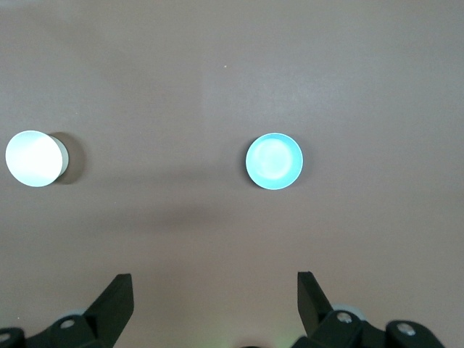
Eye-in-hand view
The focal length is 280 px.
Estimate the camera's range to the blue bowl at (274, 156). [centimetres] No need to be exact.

63 cm

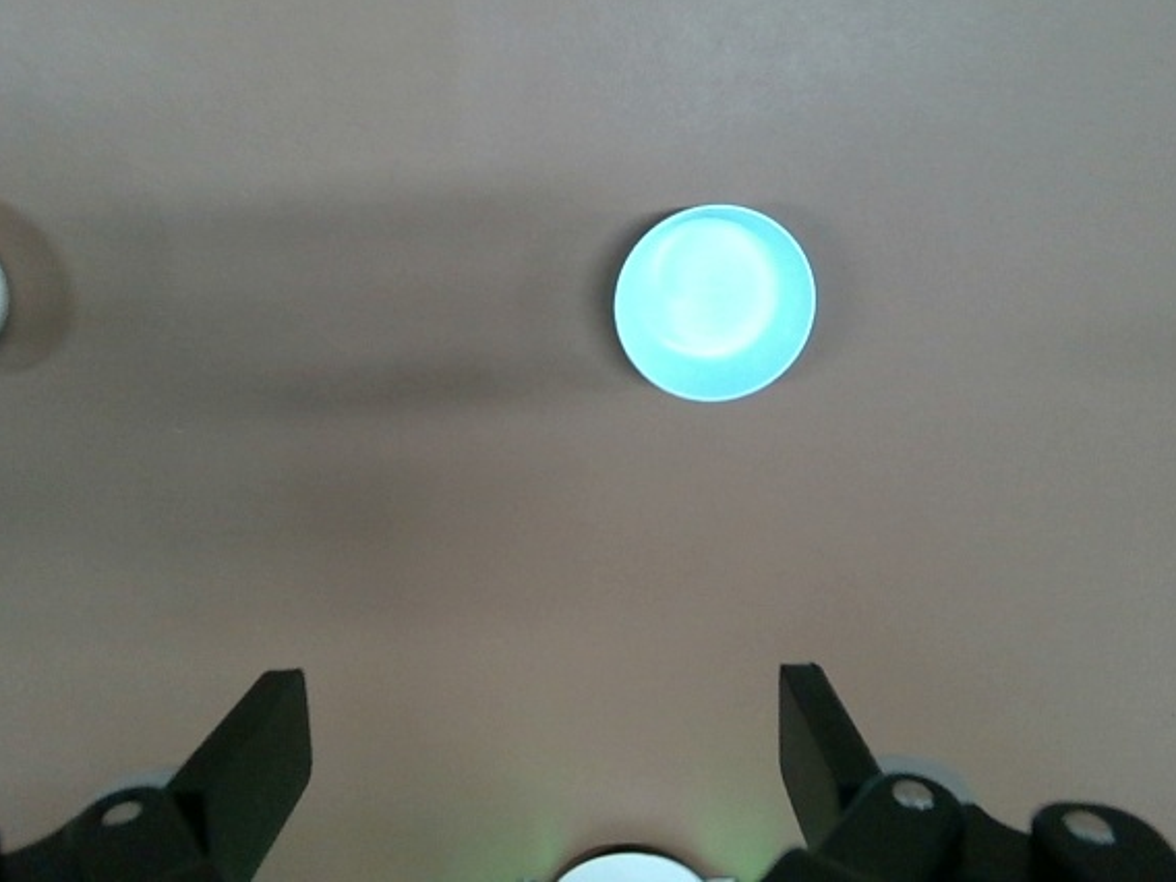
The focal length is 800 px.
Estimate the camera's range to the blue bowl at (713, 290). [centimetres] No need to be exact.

52 cm

